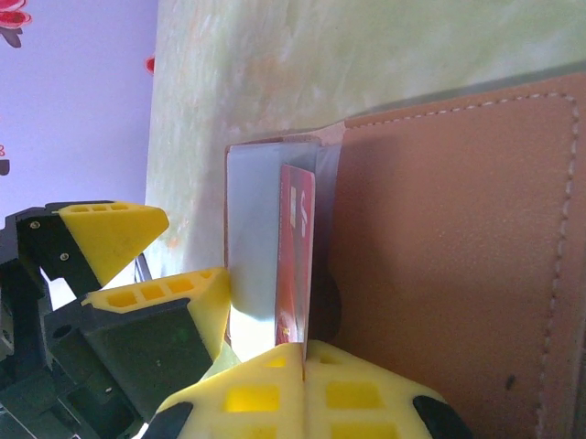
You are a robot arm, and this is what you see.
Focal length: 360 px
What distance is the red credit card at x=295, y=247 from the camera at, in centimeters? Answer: 10.6 cm.
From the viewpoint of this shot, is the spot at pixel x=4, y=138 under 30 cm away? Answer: No.
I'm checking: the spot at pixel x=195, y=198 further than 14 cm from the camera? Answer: Yes.
